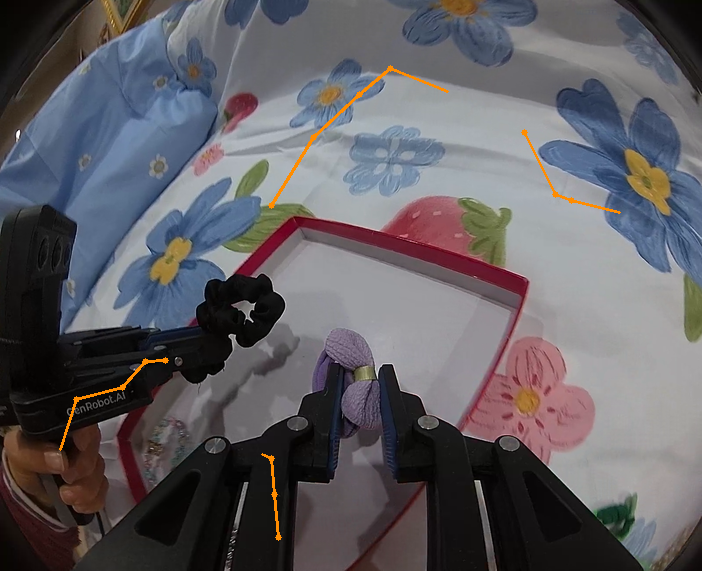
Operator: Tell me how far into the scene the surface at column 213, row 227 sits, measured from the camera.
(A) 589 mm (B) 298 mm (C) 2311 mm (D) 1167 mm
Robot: B
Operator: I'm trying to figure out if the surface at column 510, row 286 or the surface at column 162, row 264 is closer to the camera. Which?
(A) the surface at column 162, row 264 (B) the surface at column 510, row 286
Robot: B
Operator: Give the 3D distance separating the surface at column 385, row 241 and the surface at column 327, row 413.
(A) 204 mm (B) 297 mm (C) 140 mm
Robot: C
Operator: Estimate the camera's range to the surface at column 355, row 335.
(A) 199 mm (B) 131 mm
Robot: B
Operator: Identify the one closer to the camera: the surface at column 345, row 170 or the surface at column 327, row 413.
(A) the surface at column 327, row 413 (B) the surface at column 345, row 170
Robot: A
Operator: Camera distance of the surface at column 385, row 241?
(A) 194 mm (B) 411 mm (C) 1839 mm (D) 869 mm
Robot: A
